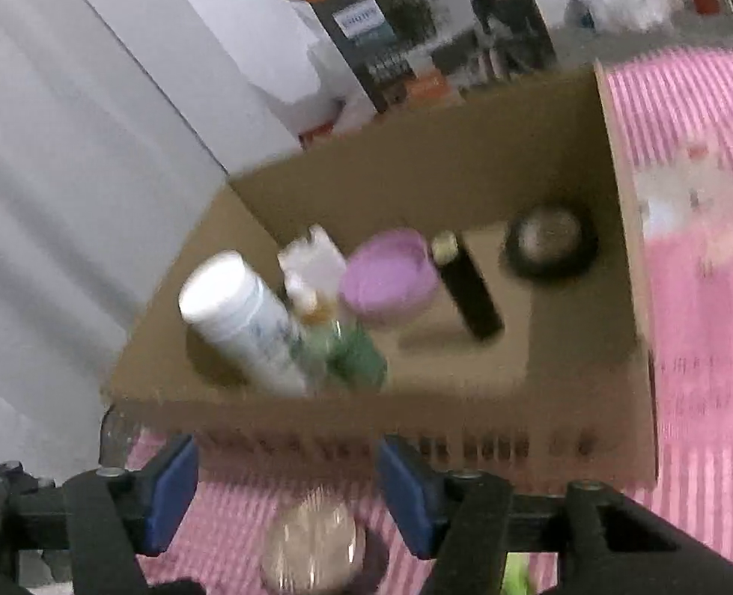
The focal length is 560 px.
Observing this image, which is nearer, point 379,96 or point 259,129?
point 379,96

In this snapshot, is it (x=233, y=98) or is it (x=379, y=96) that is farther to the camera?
(x=233, y=98)

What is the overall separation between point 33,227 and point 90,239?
163 millimetres

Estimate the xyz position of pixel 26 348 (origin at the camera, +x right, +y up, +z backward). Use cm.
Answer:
(-80.4, -11.6, -114.4)

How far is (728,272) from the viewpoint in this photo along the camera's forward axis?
296mm

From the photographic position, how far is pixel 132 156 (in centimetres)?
143.8

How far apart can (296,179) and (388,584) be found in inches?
12.25

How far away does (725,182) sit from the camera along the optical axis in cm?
33.4

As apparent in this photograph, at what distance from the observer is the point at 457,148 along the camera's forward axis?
387mm

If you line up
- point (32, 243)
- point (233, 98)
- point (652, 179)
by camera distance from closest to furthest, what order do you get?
point (652, 179) < point (32, 243) < point (233, 98)

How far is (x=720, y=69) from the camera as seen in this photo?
16.31 inches

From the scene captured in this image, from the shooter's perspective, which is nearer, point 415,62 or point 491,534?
point 491,534

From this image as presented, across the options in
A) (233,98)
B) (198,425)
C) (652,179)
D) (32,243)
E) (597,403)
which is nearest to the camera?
(597,403)

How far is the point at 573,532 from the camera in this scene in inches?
2.97

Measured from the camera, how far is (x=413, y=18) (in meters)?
1.102

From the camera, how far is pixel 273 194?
46.0 cm

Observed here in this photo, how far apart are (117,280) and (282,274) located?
104.6 cm

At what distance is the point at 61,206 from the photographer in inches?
48.98

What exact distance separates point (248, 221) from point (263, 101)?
118.5 cm

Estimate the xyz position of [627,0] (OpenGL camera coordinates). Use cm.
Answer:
(85.4, 93.3, -144.2)

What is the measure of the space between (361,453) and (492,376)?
99 millimetres

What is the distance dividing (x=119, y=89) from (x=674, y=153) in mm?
1499

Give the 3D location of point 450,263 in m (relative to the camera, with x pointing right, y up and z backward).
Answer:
(0.048, 0.019, -0.313)
